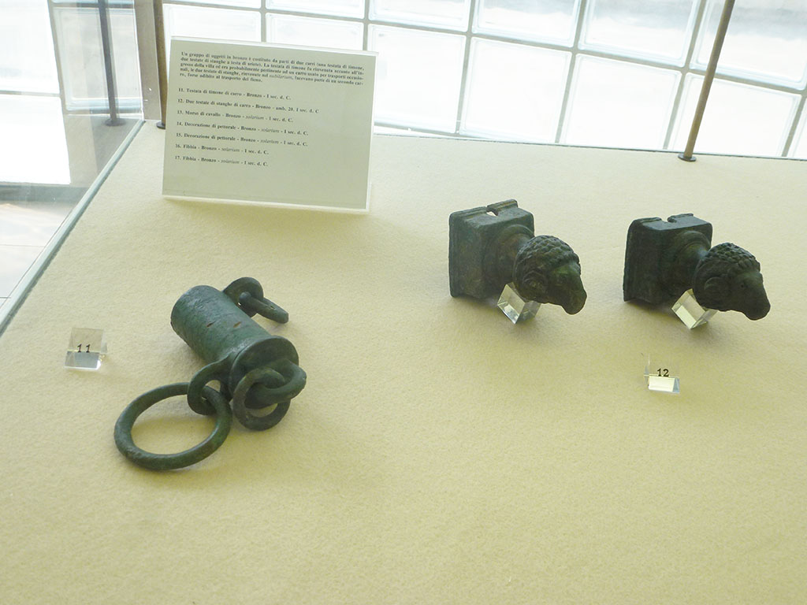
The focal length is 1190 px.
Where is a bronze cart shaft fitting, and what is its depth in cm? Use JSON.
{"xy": [228, 363], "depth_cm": 92.3}
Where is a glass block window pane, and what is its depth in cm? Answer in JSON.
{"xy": [735, 119], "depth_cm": 179.8}
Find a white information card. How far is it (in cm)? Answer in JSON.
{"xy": [269, 124], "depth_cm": 125.5}
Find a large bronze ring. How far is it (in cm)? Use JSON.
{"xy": [180, 456], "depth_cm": 89.0}
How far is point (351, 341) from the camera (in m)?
1.050
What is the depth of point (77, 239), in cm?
117.9
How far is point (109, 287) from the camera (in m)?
1.100
